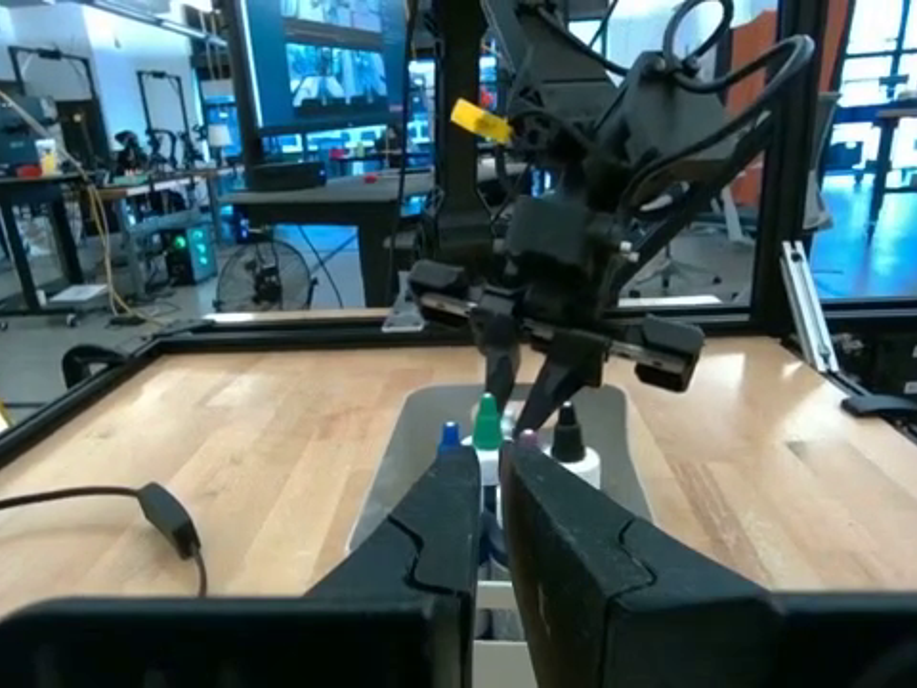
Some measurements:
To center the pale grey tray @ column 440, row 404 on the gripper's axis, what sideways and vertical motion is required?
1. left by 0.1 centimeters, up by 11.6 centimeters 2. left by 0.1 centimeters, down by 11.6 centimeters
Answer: 2
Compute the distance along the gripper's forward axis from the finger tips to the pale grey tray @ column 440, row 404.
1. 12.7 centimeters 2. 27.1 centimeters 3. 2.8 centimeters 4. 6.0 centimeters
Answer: 2
